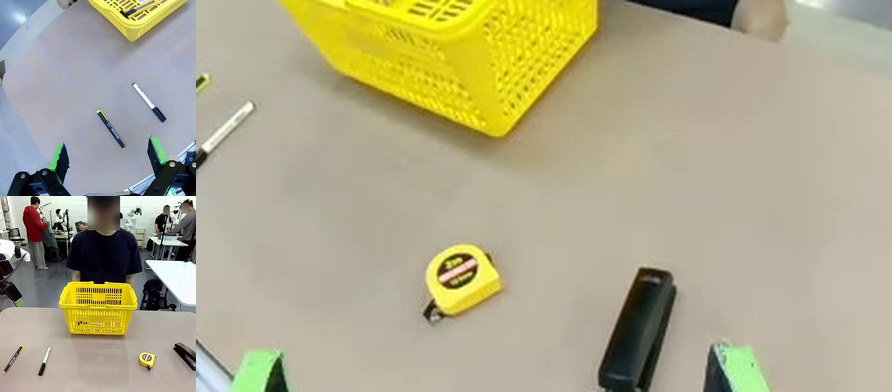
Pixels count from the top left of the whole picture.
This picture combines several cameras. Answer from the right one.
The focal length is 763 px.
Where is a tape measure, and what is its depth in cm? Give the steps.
Location: (463, 277)
Endpoints: (429, 294), (493, 261)
Size in the image = √((493 - 429)² + (294 - 261)²) = 72 px
True size ≈ 6.3 cm
Depth = focal length · true size / size in the image = 763 · 6.3 / 72 = 66.8 cm
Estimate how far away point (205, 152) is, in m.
0.906
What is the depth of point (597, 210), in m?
0.698
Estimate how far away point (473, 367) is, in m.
0.624
